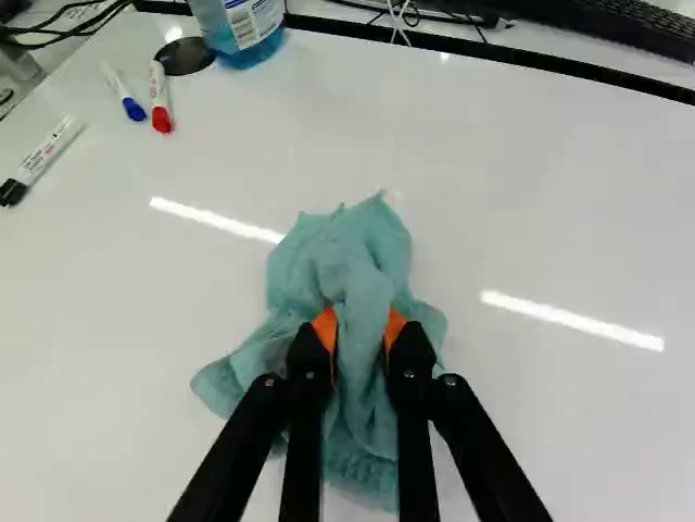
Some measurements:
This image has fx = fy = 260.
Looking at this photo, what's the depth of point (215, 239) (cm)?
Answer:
Roughly 24 centimeters from the viewpoint.
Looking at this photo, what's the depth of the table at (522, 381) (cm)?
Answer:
Roughly 19 centimeters from the viewpoint.
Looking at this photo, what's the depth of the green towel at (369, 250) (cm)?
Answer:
Roughly 19 centimeters from the viewpoint.
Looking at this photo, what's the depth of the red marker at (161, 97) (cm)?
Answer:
Roughly 30 centimeters from the viewpoint.
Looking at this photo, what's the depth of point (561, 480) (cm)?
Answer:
Roughly 16 centimeters from the viewpoint.
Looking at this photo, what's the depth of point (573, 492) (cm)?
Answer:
Roughly 16 centimeters from the viewpoint.
